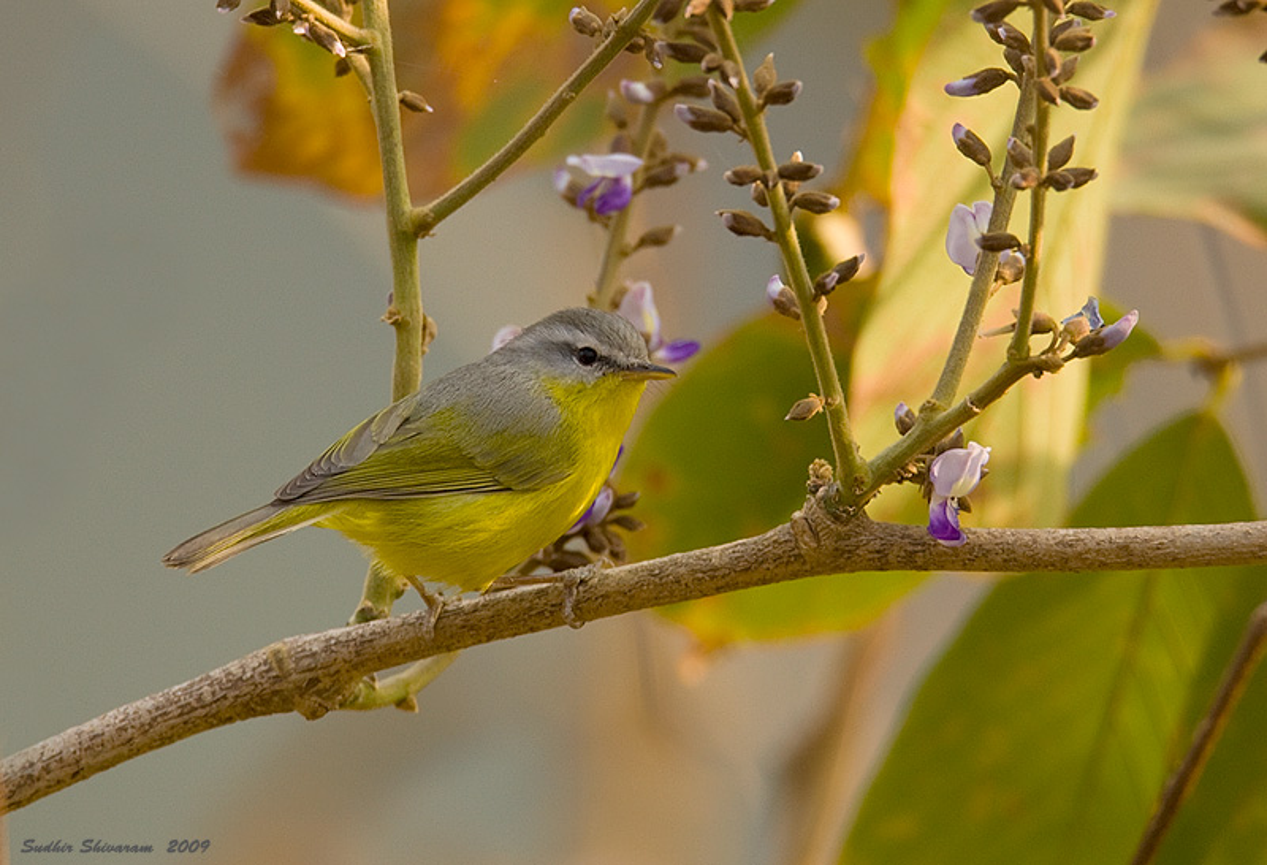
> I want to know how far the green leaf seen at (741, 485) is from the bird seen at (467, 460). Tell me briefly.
About 62mm apart.
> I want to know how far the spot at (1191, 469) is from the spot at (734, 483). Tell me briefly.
About 93mm apart.
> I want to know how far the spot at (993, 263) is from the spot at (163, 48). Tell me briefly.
About 329mm apart.
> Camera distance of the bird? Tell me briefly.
Somewhere near 385mm.
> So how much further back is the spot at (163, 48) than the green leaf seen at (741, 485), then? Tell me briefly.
I'd say 119mm.
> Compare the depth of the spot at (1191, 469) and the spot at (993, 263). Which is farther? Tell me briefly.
That would be the spot at (1191, 469).
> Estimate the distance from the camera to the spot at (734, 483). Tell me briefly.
I'd estimate 412mm.
